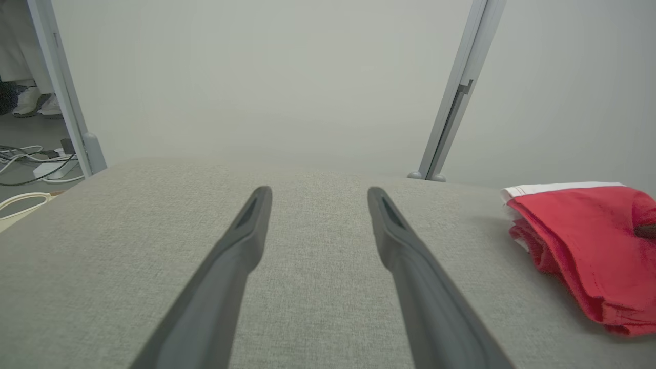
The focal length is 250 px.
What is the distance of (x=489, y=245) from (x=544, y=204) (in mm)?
69

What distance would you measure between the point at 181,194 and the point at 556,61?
0.819 metres

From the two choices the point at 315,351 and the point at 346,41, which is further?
the point at 346,41

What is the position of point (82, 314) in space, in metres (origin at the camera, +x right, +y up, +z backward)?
(-0.178, -0.101, -0.172)

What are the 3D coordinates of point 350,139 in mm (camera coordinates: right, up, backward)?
(64, 102, -687)

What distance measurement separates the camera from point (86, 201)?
0.953 feet

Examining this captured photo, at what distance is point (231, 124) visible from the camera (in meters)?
0.689

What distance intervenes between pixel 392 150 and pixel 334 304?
554mm

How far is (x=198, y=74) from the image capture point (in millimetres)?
630

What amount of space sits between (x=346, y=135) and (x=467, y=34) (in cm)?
35.9

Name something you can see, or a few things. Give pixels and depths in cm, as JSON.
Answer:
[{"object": "garment", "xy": [579, 241], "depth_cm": 22.2}]

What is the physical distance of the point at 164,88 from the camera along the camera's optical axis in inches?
25.69

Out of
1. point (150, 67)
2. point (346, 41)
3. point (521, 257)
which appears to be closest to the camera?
point (521, 257)

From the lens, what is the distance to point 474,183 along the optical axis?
0.734m

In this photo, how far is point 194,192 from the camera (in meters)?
0.319

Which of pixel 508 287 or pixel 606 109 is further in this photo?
pixel 606 109

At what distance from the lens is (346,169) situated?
2.396 ft

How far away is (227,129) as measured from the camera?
69.7cm
